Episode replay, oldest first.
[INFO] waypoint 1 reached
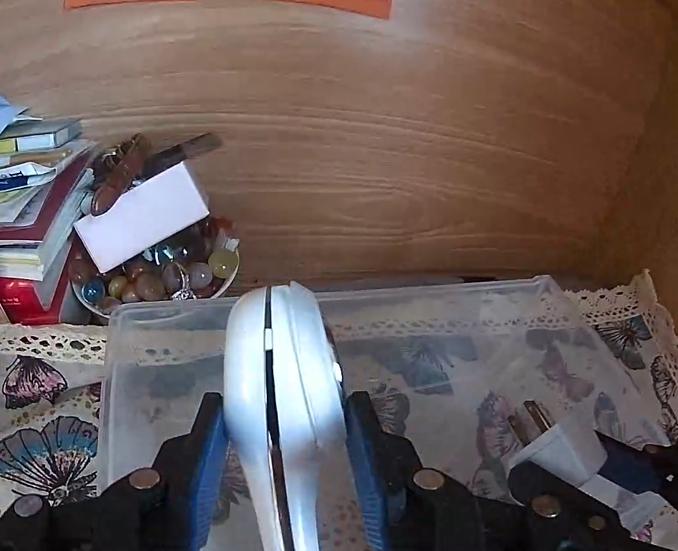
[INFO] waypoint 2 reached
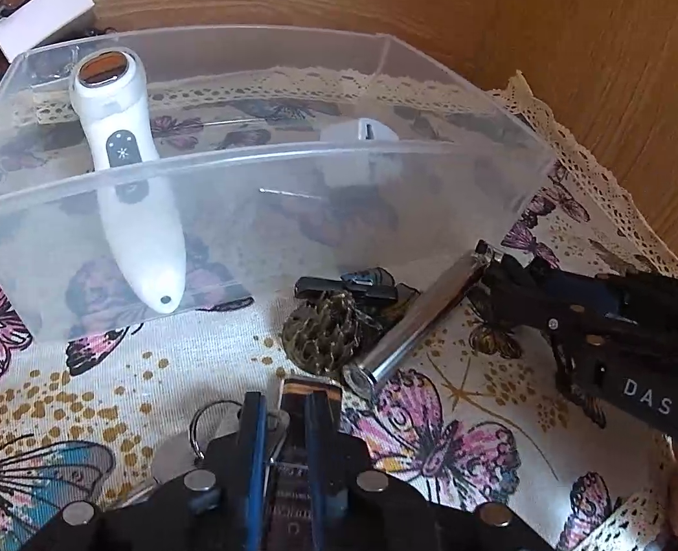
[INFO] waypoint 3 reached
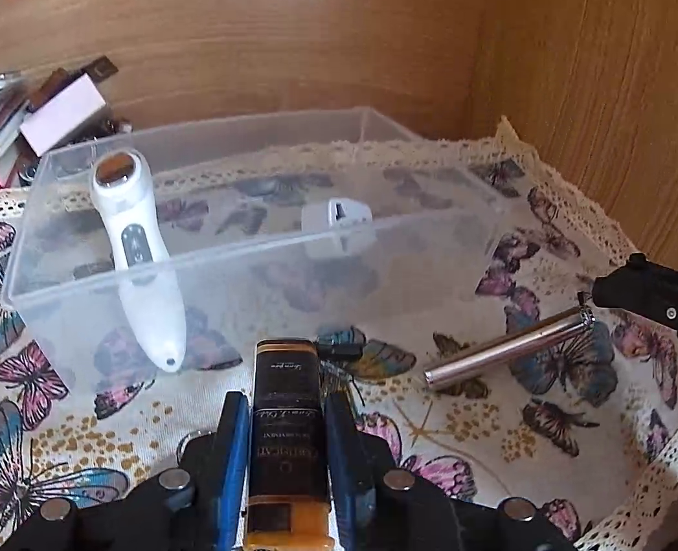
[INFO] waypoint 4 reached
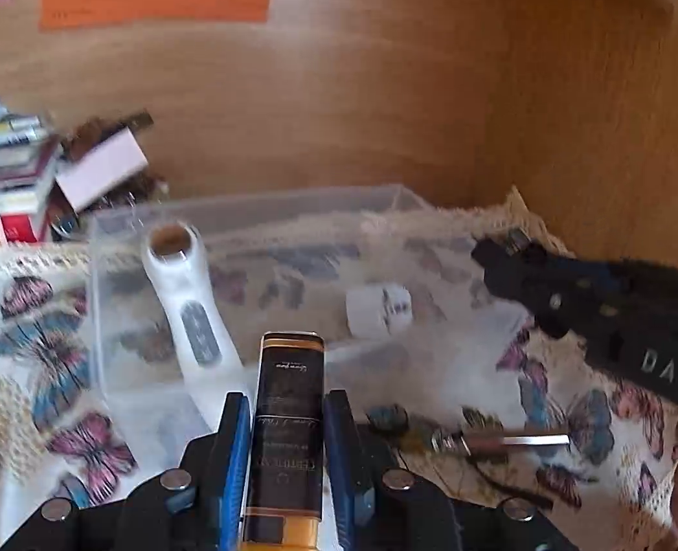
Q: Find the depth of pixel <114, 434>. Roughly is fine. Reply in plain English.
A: I'd estimate 18 centimetres.
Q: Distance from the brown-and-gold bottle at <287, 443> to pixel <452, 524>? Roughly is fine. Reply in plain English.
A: About 6 centimetres, straight-line.
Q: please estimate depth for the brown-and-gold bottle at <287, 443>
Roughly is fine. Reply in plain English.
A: Around 11 centimetres.
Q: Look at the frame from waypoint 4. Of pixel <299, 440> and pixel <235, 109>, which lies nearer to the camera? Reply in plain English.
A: pixel <299, 440>
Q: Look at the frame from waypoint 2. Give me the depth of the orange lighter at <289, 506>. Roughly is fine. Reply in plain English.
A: Close to 10 centimetres.
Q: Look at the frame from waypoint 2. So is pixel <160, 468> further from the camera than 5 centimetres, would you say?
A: yes
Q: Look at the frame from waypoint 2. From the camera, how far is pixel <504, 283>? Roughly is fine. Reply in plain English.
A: Estimated at 18 centimetres.
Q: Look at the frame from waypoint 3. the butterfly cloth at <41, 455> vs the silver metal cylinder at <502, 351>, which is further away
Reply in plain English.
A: The more distant is the silver metal cylinder.
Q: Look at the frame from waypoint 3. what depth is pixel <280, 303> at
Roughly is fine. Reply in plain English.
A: Close to 18 centimetres.
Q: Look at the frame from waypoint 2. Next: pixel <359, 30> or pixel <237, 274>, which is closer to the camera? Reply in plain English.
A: Pixel <237, 274>.
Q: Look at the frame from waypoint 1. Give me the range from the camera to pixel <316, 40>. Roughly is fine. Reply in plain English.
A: Looks like 22 centimetres.
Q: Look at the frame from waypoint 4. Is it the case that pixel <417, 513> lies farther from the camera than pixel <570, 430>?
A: no
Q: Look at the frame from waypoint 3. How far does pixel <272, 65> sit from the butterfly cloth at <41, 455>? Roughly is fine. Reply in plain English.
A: About 39 centimetres apart.
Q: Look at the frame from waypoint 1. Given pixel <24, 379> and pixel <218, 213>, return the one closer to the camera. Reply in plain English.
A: Closer: pixel <24, 379>
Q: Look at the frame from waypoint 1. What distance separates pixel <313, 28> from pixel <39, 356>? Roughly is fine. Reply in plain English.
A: Close to 26 centimetres.
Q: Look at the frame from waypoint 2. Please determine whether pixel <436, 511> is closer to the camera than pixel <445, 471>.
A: yes
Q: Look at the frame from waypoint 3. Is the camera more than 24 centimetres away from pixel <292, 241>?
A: no
